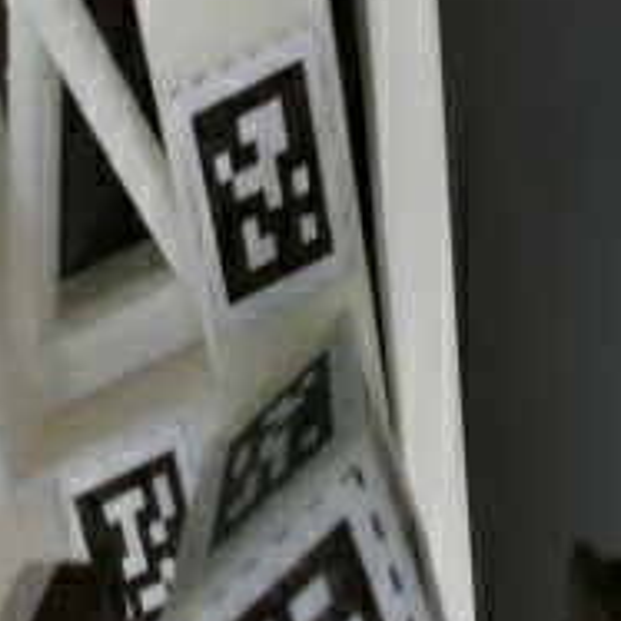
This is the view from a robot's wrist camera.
Query: Figure out the depth difference between point 582,420 and the closer point 307,602
I need it in millimetres. Just the number.
Result: 145
Query: what depth is point 546,51 at
I need it in millimetres. Just the number.
Result: 189
Query: What depth would a depth sensor at the camera report for point 330,101? I need it in millimetres. Just the number.
Result: 99
Query: point 180,343 further from lens than point 237,532
Answer yes or no.
Result: Yes
